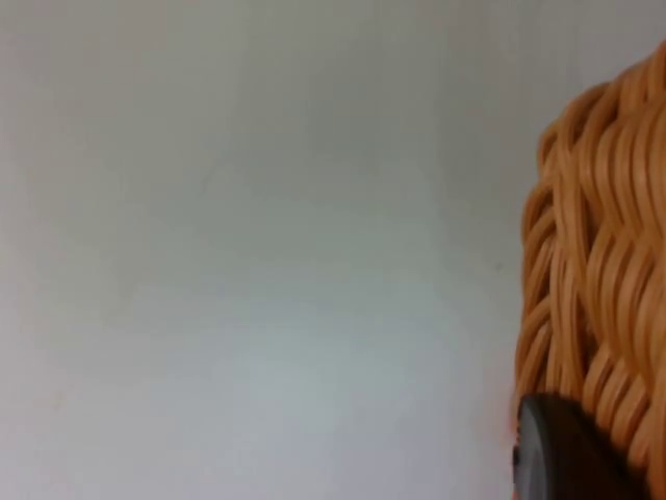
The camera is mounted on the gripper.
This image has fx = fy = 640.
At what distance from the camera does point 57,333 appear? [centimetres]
Seen from the camera, point 57,333 lies at a depth of 24.6cm.
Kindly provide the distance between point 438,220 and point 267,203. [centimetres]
The segment joining point 438,220 and point 267,203 has a length of 8.8cm.
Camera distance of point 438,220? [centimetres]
The z-distance from the camera to point 438,220 is 31.2cm.
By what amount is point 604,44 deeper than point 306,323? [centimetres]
In this image, point 604,44 is behind point 306,323 by roughly 4.9cm.
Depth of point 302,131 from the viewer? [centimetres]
Point 302,131 has a depth from the camera of 27.5cm.
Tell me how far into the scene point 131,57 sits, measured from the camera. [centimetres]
From where the picture was taken, point 131,57 is about 24.2cm away.
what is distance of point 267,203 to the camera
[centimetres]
The range from the camera to point 267,203 is 27.3cm.
